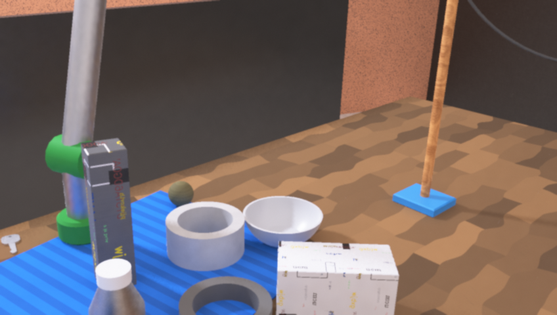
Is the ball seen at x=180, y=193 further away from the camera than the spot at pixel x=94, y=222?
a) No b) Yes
b
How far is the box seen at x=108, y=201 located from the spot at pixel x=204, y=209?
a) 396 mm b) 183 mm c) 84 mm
b
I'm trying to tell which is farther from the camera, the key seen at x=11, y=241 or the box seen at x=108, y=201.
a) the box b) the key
b
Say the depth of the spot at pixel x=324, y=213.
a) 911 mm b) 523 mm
a
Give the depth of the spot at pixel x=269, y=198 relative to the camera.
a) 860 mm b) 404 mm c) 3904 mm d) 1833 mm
a
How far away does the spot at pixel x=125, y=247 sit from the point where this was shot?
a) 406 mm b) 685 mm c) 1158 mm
b
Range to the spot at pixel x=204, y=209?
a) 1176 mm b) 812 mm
b
